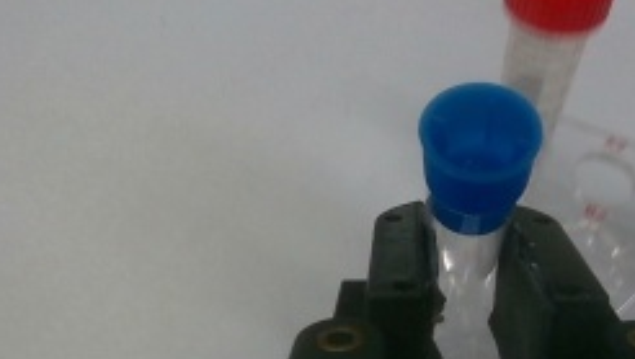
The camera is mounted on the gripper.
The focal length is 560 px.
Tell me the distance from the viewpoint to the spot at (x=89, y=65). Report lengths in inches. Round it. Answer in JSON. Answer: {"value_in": 11}
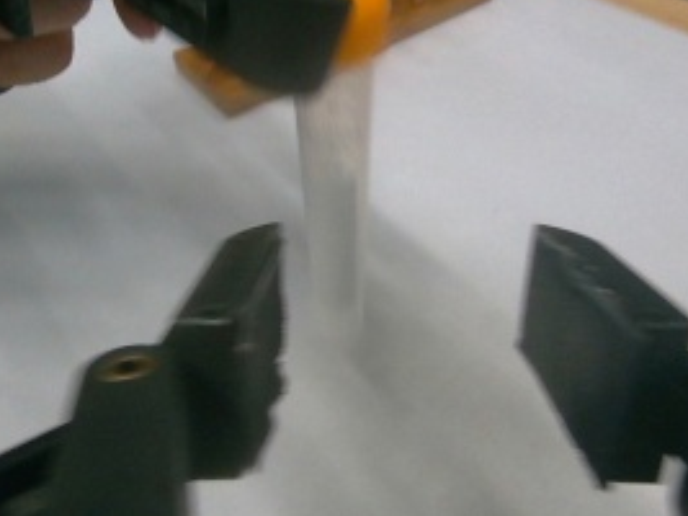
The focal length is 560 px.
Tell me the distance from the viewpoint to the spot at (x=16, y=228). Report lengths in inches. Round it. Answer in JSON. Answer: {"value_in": 11}
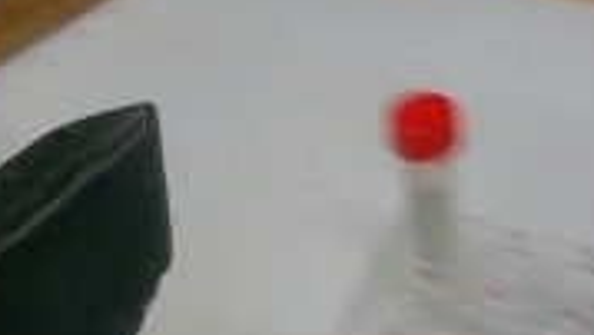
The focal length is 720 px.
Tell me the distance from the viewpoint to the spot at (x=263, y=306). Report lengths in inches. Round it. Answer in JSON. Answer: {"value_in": 13}
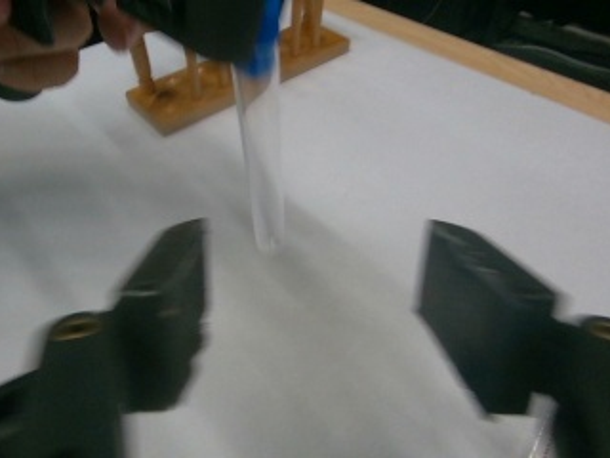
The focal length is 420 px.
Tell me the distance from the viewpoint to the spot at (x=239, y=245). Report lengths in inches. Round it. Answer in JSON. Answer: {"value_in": 11}
